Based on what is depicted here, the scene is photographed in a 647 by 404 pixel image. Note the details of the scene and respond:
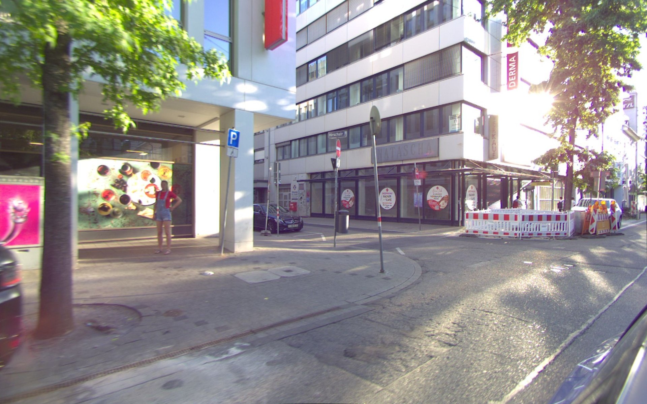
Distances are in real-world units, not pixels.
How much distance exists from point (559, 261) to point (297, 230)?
11.2 metres

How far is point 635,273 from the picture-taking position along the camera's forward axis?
690cm

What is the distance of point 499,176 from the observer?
21.8m

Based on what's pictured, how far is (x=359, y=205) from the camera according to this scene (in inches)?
966

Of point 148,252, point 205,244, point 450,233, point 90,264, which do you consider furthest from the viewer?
point 450,233

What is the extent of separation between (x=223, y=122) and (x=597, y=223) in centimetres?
1604

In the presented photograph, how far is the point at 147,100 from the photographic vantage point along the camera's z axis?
14.5 feet

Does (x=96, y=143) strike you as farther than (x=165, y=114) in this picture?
Yes

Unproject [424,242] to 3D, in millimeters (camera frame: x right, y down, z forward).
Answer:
(3773, 1515, 11967)

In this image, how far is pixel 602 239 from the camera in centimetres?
1293

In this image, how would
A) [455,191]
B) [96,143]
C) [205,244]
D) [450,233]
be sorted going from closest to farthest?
1. [205,244]
2. [96,143]
3. [450,233]
4. [455,191]

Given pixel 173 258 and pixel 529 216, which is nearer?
pixel 173 258

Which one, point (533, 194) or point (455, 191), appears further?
point (533, 194)

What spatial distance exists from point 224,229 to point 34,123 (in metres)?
4.75

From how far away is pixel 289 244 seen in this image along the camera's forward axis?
35.7ft

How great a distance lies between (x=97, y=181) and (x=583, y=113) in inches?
854

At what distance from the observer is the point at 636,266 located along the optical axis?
24.8ft

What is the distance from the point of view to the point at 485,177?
2031cm

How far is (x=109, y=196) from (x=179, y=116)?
3.21 meters

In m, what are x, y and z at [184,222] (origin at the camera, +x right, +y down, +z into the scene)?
(-4.74, 0.82, 11.80)

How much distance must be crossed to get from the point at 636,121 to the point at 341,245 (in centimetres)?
7135

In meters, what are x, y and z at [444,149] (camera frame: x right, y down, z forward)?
(7.01, -2.59, 18.69)

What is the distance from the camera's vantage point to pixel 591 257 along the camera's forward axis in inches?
346
